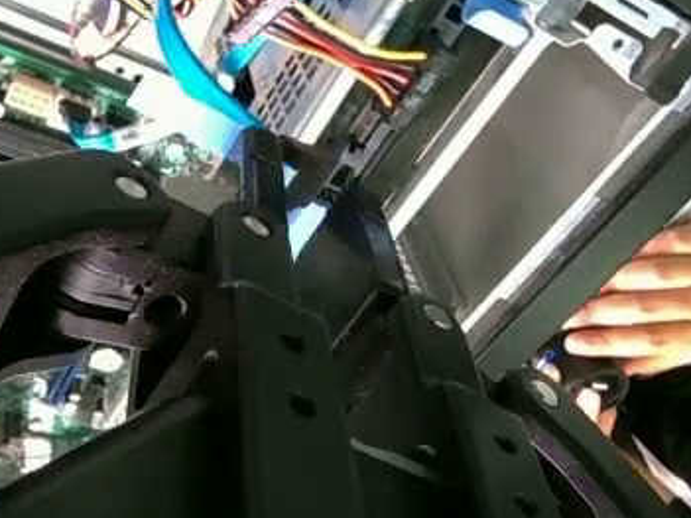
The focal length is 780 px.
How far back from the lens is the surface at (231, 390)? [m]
It's about 0.085 m away.
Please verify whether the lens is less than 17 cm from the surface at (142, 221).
Yes
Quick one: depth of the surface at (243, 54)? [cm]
It's about 28.3 cm away.
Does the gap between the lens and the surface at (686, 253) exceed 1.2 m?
No
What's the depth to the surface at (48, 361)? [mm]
Approximately 104 mm.
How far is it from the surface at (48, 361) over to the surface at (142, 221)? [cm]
2.4 cm
